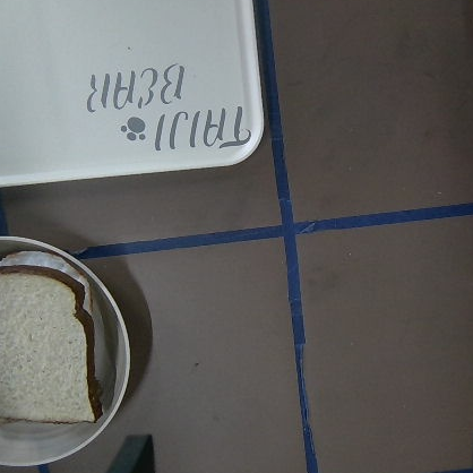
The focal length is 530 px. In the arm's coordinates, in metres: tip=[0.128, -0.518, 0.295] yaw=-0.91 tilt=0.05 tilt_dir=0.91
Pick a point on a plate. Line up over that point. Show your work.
Plate: pixel (16, 444)
Spot straight below the gripper: (291, 300)
Offset right in the picture ≈ -0.244 m
Offset up in the picture ≈ -0.123 m
Picture right, in the arm's axes = (cos(yaw), sin(yaw)) = (cos(-0.91), sin(-0.91)) = (0.614, -0.790)
Picture up, in the arm's axes = (-sin(yaw), cos(yaw)) = (0.790, 0.614)
Move = offset right · picture right + offset up · picture up = -0.244 · (0.614, -0.790) + (-0.123) · (0.790, 0.614) = (-0.247, 0.117) m
Goal = tip + move = (0.128, -0.518) + (-0.247, 0.117) = (-0.119, -0.401) m
Length of the move = √((-0.247)² + 0.117²) = 0.273 m
Already lined up (within 0.02 m)? 0.273 ≥ 0.02, so no
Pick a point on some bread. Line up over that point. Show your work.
Bread: pixel (24, 323)
Spot straight below the gripper: (291, 300)
Offset right in the picture ≈ -0.211 m
Offset up in the picture ≈ -0.008 m
Picture right, in the arm's axes = (cos(yaw), sin(yaw)) = (cos(-0.91), sin(-0.91)) = (0.614, -0.790)
Picture up, in the arm's axes = (-sin(yaw), cos(yaw)) = (0.790, 0.614)
Move = offset right · picture right + offset up · picture up = -0.211 · (0.614, -0.790) + (-0.008) · (0.790, 0.614) = (-0.136, 0.162) m
Goal = tip + move = (0.128, -0.518) + (-0.136, 0.162) = (-0.008, -0.356) m
Length of the move = √((-0.136)² + 0.162²) = 0.212 m
Already lined up (within 0.02 m)? 0.212 ≥ 0.02, so no
